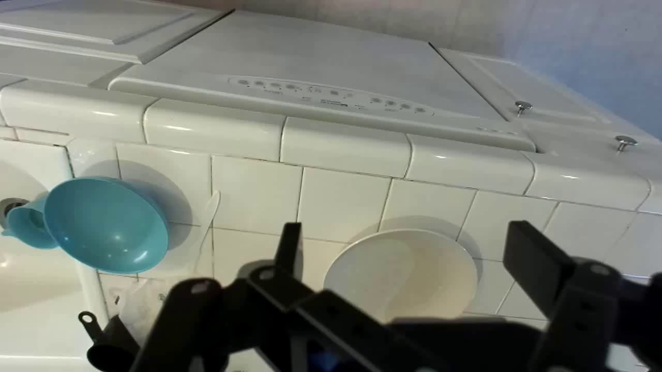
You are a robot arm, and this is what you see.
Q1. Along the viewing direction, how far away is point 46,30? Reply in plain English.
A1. About 0.587 metres from the camera.

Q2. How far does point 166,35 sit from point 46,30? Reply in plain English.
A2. I get 0.175 metres.

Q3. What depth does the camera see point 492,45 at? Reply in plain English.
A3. Somewhere near 1.057 metres.

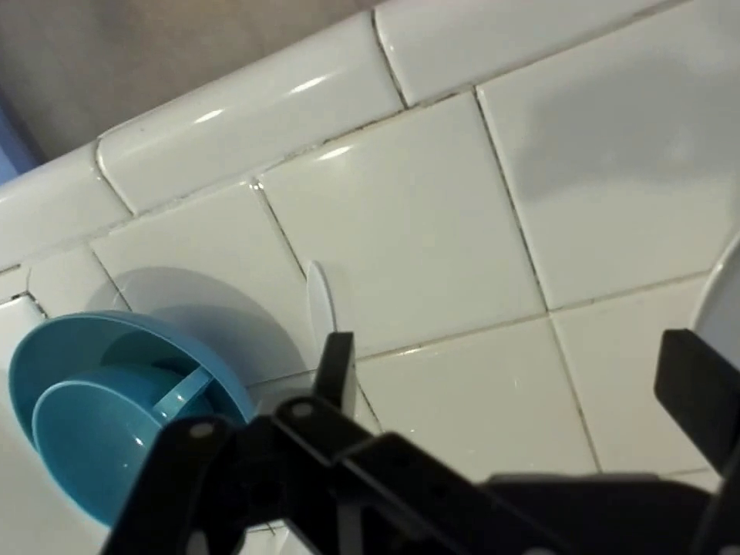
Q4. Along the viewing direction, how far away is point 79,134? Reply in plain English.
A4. About 1.463 metres from the camera.

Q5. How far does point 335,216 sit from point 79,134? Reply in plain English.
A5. I get 1.422 metres.

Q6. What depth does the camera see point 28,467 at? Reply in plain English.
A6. Somewhere near 0.435 metres.

